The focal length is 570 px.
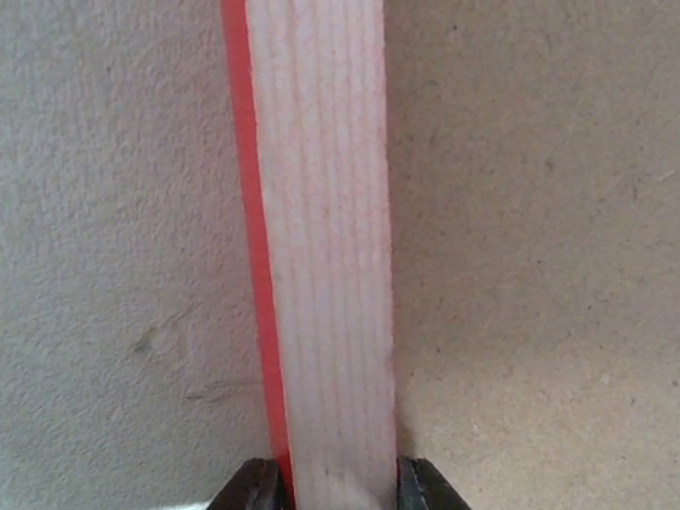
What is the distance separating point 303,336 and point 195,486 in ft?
0.13

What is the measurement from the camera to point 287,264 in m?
0.07

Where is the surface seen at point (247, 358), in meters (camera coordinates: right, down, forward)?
(-0.015, 0.017, 0.090)

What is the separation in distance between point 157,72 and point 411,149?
0.04m

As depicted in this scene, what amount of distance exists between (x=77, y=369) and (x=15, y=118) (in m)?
0.04

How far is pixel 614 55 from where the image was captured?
86 millimetres

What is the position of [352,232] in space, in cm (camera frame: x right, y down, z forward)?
(0.1, -0.3, 7.0)

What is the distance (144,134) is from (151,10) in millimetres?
16

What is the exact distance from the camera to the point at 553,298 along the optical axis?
0.09 m

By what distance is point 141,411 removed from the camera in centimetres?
8.7

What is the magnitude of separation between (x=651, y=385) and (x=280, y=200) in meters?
0.08

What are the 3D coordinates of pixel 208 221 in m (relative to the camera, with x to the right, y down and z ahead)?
(-0.019, -0.005, 0.083)

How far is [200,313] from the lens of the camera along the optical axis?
8.6 centimetres

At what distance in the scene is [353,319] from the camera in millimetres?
73

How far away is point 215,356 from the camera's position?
3.48 inches

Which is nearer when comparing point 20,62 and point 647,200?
point 20,62

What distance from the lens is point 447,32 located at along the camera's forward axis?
7.8 cm

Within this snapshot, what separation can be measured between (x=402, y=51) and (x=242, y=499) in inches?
2.52

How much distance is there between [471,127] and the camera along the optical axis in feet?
0.27

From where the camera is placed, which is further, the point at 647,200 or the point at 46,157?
the point at 647,200
